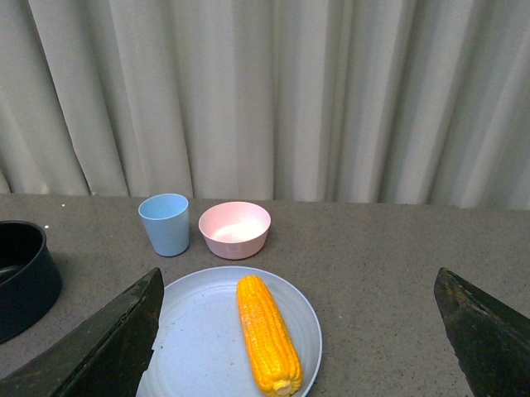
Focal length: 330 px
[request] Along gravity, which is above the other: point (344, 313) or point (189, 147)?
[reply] It's point (189, 147).
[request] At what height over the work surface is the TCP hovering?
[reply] I'd estimate 281mm.
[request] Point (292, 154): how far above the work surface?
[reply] It's 96mm up.
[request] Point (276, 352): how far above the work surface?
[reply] Its height is 51mm.
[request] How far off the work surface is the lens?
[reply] It's 351mm up.
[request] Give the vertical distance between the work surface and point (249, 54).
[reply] It's 285mm up.
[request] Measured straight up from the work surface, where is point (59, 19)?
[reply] Its height is 341mm.
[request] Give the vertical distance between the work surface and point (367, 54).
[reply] Its height is 282mm.
